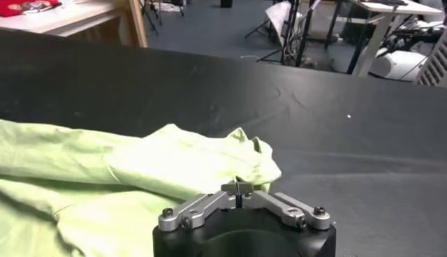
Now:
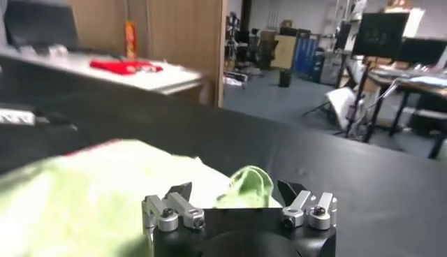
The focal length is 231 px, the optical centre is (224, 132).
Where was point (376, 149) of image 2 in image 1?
[263, 66]
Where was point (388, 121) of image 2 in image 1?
[324, 33]
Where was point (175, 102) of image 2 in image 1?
[71, 44]
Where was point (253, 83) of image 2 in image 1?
[194, 7]
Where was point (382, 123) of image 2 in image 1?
[318, 36]
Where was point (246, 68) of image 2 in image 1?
out of view
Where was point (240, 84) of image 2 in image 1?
[179, 9]
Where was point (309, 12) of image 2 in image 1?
out of view
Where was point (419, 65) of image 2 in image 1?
out of view
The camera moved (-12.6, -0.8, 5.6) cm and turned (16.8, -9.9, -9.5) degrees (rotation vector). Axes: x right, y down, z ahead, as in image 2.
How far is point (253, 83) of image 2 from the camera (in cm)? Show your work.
Match in image 1: (194, 7)
Lens distortion: small
Without the rotation = (194, 7) rotated by (-16.8, 9.9, 9.5) degrees = (249, 85)
Parallax in x = 249 − 253 = -4 px, too small to triangulate
Depth ≈ 511.9 cm
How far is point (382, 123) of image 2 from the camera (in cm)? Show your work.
Match in image 1: (318, 36)
Lens distortion: small
Without the rotation = (318, 36) rotated by (-16.8, 9.9, 9.5) degrees = (370, 123)
Parallax in x = 370 − 382 = -12 px
Pixels from centre = 370 − 224 = 146 px
Depth = (focal length × move right − pixels from centre × move ahead) / parallax = (231 × (-12.6) − 146 × 5.6) / (-12) = (-2910.6 − 817.6) / (-12) = -3728.2 / (-12) = 310.7 cm
